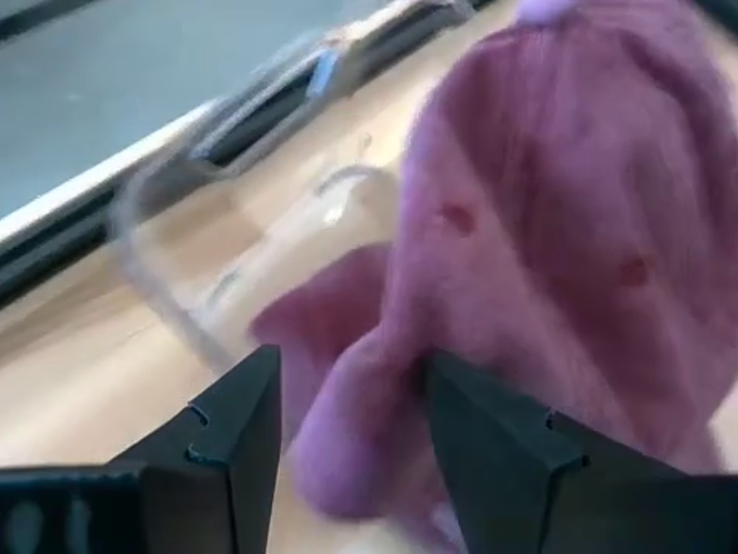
Relative to the end effector, the pink fabric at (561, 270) falls on the right.
